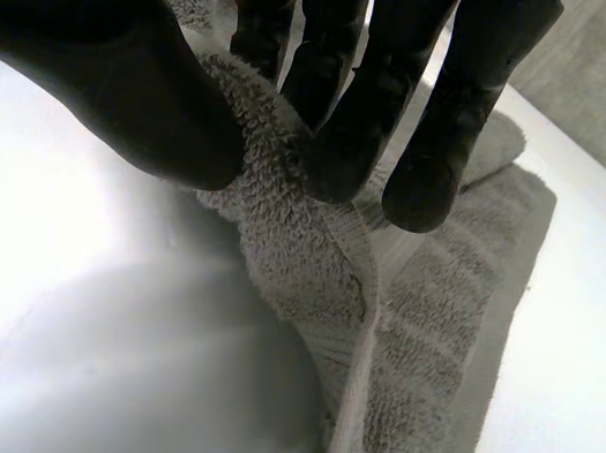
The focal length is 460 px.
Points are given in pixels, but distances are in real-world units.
Q1. Give me the direct distance from point (597, 32) to point (90, 390).
A1. 70.2 cm

Q2. how far away is point (596, 264) from the camera in this shot
A2. 38.6 cm

Q3. Hey, which is nearer the camera, point (597, 32) or point (518, 356)?
A3. point (518, 356)

